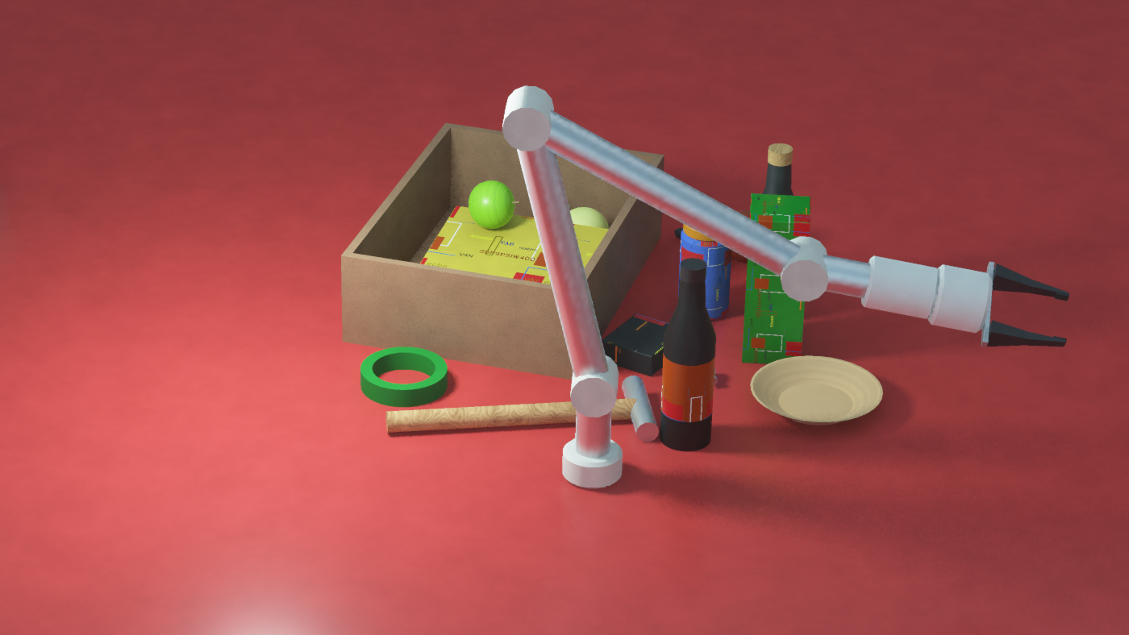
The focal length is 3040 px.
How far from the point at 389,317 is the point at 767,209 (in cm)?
48.0

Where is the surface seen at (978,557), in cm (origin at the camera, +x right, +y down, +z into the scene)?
(45.7, 26.5, 335.1)

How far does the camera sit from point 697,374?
3486 mm

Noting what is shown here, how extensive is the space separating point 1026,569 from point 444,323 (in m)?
0.792

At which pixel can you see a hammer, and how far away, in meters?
[528, 414], 3.563 meters

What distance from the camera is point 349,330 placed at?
12.255 feet

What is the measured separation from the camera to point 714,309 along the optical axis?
12.469ft

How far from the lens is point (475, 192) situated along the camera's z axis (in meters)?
3.842

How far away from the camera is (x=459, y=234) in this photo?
3859mm

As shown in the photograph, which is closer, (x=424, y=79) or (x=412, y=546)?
(x=412, y=546)

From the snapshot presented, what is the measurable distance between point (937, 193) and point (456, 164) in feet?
2.167

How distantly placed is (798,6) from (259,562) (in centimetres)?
172.7

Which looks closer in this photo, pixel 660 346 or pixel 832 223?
pixel 660 346

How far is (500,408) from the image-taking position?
3563mm

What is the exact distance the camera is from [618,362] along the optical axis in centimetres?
370.3

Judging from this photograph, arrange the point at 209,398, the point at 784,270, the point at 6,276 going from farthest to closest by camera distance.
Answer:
the point at 6,276, the point at 209,398, the point at 784,270

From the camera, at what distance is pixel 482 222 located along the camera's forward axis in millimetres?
3845

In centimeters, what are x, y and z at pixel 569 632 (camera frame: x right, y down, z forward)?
(0.6, 33.3, 320.8)
